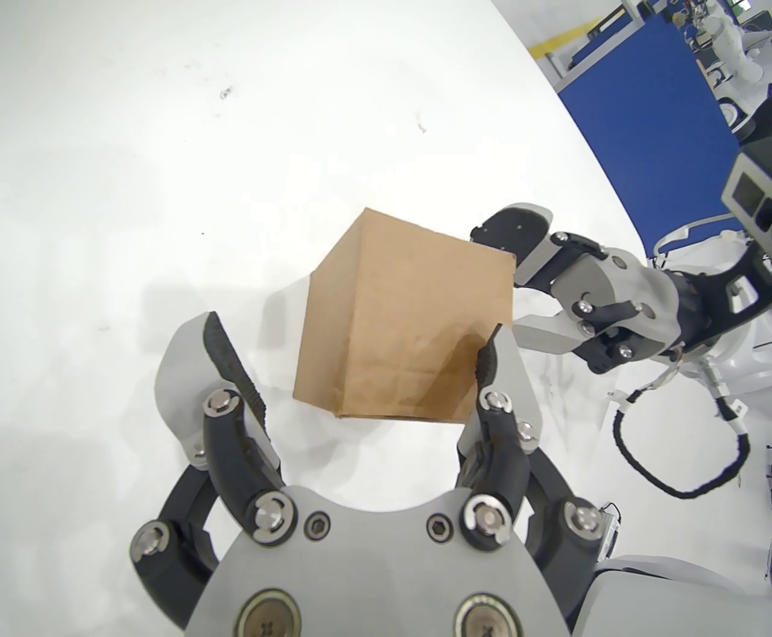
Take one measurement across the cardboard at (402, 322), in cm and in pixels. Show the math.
Physical span ≈ 8.1 cm
Opposite edges: (373, 417), (432, 232)
Apparent span = √((432 − 373)² + (417 − 232)²) = 194 px
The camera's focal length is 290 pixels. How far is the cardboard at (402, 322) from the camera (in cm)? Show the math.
Distance = focal length × physical span ÷ apparent span = 290 × 8.1 ÷ 194 = 12.1 cm
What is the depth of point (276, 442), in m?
0.161
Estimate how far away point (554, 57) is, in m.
2.007
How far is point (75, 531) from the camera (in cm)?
11.5
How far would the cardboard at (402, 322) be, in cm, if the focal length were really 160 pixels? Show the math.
Distance = focal length × physical span ÷ apparent span = 160 × 8.1 ÷ 194 = 6.7 cm
